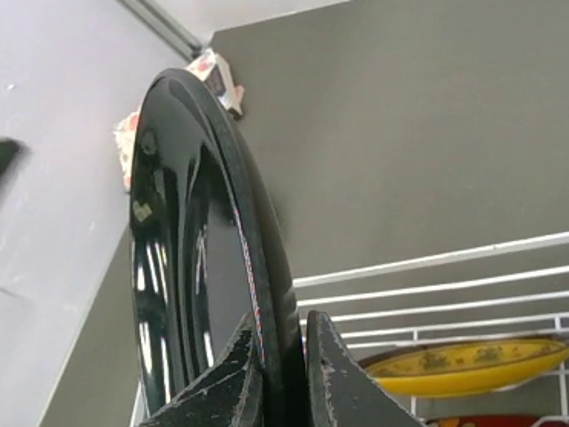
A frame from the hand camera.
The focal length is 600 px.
Find the depth of the surface at column 382, row 200. [m] No need to be exact. about 0.59 metres
Guess how far the surface at column 86, row 249 is from the lens. [m] No need to be exact. about 0.90 metres
Along the viewing direction, how far away is the surface at column 327, row 334 in m? No need to be exact. about 0.12 metres
How far off is the surface at column 474, row 40 from whoever took this picture in m? No need to be exact. about 0.62 metres
how far between the surface at column 327, row 334 and the surface at column 534, row 215
[m] No need to be exact. about 0.42 metres
Pick the farther one: the surface at column 534, row 215 or the surface at column 381, row 151. the surface at column 381, row 151
